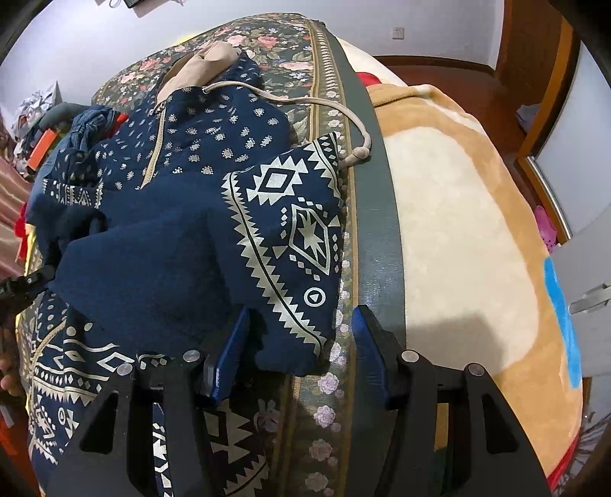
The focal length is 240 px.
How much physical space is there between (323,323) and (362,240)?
0.175 ft

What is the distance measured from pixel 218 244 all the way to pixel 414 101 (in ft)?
0.72

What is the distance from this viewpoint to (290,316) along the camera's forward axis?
0.11 metres

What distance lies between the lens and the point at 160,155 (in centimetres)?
20.7

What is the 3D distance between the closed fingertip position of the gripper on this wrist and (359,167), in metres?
0.11

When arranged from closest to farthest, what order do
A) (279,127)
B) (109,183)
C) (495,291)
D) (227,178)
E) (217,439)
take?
(217,439) < (495,291) < (227,178) < (279,127) < (109,183)

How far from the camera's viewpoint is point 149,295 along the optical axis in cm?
9.9

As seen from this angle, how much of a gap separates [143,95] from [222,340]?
638mm

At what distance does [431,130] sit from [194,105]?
23.8 cm

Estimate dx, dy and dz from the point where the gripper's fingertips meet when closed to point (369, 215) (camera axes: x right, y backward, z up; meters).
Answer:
(0.042, -0.010, 0.060)

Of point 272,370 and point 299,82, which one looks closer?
point 272,370

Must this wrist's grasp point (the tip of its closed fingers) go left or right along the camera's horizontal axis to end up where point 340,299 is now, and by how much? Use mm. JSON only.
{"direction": "right", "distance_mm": 21}

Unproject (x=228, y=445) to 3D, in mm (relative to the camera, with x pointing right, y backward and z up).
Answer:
(-28, -68, -76)

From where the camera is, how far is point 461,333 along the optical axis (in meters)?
0.10

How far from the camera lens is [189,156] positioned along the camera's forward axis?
0.591 ft

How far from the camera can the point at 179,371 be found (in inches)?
2.55

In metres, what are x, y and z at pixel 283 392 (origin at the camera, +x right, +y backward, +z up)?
(-0.008, -0.103, -0.069)

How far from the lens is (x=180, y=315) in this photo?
10.2cm

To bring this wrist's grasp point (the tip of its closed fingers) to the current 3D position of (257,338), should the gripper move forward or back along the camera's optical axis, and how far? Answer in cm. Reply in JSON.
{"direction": "back", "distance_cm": 2.2}

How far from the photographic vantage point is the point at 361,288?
0.405 feet

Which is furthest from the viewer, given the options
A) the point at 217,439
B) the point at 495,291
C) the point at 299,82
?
the point at 299,82

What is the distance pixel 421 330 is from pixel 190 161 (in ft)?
0.68

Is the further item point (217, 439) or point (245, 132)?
point (245, 132)

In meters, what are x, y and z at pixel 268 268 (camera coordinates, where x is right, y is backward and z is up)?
(-0.015, -0.114, -0.008)

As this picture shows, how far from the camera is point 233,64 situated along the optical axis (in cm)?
24.8

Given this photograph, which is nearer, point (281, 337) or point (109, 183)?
point (281, 337)
